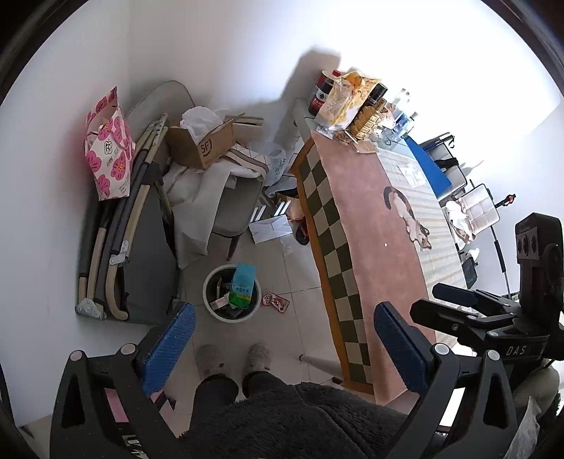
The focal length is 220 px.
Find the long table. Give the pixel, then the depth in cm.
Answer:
(374,254), 60.1 cm

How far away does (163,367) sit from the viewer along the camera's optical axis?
0.237 ft

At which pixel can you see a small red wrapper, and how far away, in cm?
(277, 303), 116.6 cm

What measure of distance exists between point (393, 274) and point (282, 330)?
0.728 m

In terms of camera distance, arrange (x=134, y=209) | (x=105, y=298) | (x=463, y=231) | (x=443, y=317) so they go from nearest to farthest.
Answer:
(x=443, y=317)
(x=105, y=298)
(x=134, y=209)
(x=463, y=231)

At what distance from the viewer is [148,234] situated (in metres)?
0.548

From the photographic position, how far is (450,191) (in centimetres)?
115.3

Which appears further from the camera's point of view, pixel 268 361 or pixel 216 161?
pixel 268 361

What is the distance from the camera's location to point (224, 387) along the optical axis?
66.5 centimetres

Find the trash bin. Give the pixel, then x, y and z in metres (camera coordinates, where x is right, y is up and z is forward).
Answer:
(232, 294), at (-0.224, -0.223, 0.870)

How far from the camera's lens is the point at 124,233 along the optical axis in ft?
1.286

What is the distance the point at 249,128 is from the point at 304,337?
1122 millimetres

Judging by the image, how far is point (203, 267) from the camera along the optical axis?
1104mm

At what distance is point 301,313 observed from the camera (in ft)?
3.896

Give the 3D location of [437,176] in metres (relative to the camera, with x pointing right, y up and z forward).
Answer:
(1.029, 0.435, 1.162)

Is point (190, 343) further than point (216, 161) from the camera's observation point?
Yes

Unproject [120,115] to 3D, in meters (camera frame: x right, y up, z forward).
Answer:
(-0.361, 0.272, 0.309)

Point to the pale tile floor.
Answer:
(303, 318)

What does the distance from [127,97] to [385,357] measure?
123.8 centimetres

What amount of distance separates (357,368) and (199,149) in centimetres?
83.9

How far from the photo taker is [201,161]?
2.116ft
